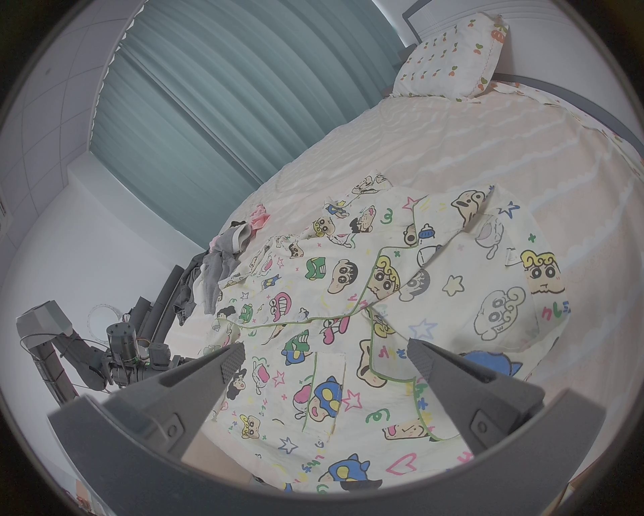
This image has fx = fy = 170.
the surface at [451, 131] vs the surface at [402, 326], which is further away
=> the surface at [451, 131]
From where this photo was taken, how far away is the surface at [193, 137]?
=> 47 inches
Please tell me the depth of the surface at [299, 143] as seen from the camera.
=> 51 inches
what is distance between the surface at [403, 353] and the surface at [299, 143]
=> 62 inches
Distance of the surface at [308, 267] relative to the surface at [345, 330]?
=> 5 inches
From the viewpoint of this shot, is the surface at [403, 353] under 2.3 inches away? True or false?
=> false
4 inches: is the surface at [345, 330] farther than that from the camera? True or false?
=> true
